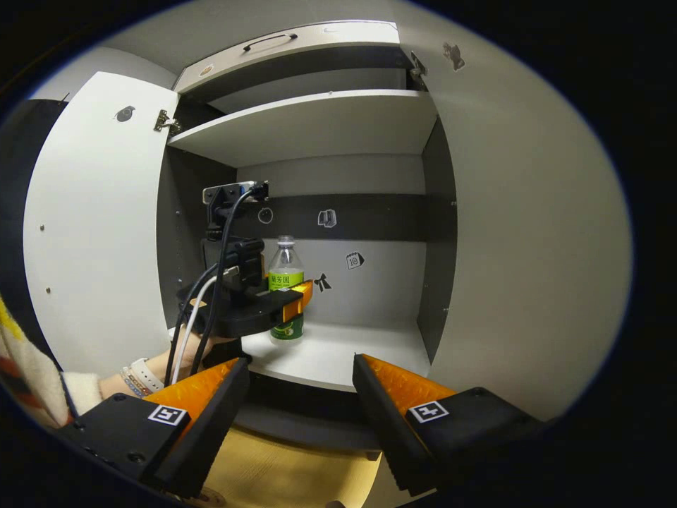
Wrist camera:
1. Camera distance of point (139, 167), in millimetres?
244 millimetres.
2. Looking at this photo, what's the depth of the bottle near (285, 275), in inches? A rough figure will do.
14 inches.
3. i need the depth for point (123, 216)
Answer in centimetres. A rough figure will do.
23 centimetres.
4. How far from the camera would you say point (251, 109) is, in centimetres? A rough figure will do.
27 centimetres.
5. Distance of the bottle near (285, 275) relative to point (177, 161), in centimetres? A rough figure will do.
35 centimetres.
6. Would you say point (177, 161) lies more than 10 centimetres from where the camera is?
Yes.
